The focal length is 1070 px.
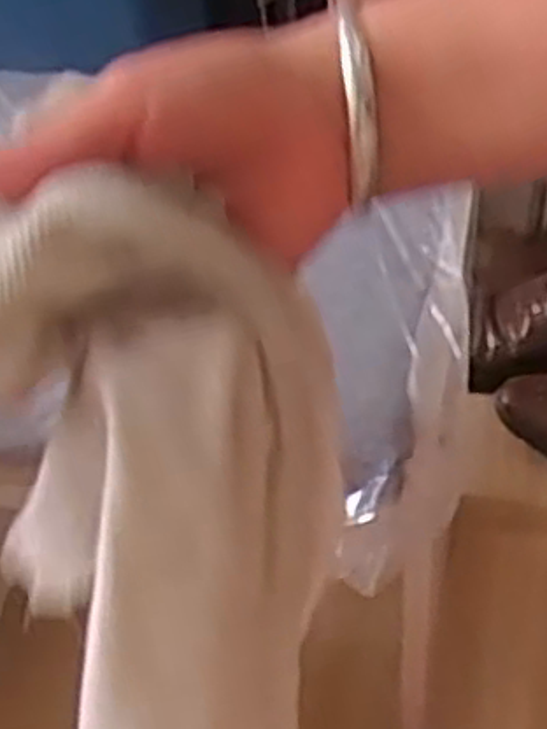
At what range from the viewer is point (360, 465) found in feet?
1.27

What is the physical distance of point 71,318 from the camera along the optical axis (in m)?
0.27

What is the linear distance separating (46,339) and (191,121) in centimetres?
7.6

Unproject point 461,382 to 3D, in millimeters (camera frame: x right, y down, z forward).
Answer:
(75, 8, 420)

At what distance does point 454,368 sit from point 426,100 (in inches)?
5.39

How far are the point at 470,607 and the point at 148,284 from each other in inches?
20.51

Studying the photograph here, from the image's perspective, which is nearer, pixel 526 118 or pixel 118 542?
pixel 118 542

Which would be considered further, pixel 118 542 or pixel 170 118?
pixel 170 118

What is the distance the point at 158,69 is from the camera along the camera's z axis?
30.2 cm

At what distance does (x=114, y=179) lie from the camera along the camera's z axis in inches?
11.38

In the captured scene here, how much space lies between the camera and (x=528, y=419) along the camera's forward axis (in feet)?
2.65

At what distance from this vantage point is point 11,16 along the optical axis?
1306 millimetres

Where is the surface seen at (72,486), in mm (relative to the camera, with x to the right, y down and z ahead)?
(-55, 34, 293)

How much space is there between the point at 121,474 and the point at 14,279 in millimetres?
54

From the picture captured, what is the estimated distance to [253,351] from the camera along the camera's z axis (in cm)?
28.6

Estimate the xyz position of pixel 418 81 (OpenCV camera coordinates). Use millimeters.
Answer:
(41, -79, 309)

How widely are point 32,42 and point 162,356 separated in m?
1.19

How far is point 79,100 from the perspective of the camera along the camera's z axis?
297mm

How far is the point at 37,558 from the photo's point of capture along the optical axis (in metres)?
0.29

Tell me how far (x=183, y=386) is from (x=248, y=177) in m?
0.07
